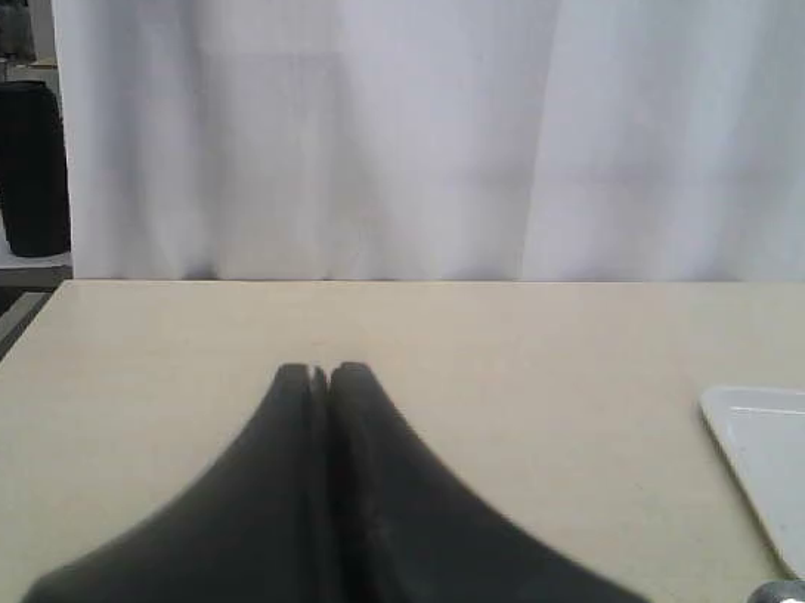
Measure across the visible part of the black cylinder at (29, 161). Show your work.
Physical size ≈ 17.5 cm
Edges: (15, 81), (47, 254)
Apparent size = √((47 - 15)² + (254 - 81)²) = 176 px
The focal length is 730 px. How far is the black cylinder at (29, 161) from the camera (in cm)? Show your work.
Distance = focal length · physical size / apparent size = 730 · 17.5 / 176 = 72.6 cm
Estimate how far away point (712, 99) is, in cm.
64.7
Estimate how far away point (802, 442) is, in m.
0.488
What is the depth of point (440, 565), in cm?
6.1
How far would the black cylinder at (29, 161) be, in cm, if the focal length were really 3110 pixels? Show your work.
Distance = focal length · physical size / apparent size = 3110 · 17.5 / 176 = 309.2 cm
